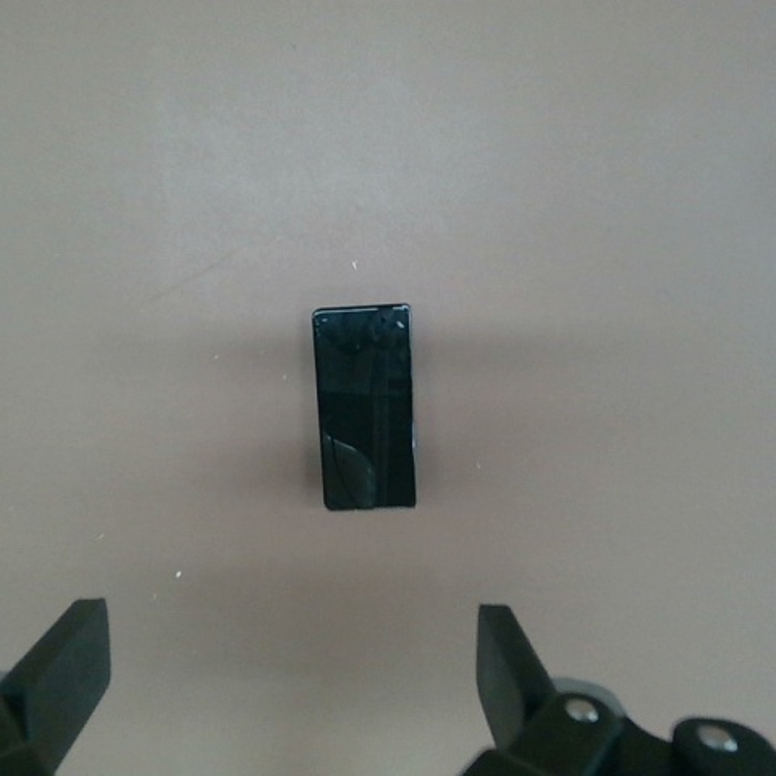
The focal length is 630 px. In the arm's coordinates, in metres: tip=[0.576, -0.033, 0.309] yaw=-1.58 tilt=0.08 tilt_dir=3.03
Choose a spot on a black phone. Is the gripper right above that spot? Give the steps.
Black phone: at (362, 343)
Going straight down, the gripper lands at: (324, 392)
Offset right in the picture: about 0.029 m
Offset up in the picture: about 0.036 m
Picture right, in the arm's axes = (cos(yaw), sin(yaw)) = (cos(-1.58), sin(-1.58)) = (-0.009, -1.000)
Picture up, in the arm's axes = (-sin(yaw), cos(yaw)) = (1.000, -0.009)
Move = offset right * picture right + offset up * picture up = 0.029 * (-0.009, -1.000) + 0.036 * (1.000, -0.009) = (0.036, -0.029) m
New position = tip + move = (0.576, -0.033) + (0.036, -0.029) = (0.612, -0.062) m
Length of the move = sqrt(0.036^2 + (-0.029)^2) = 0.046 m
Lined up (within 0.02 m)? 0.046 >= 0.02, so no
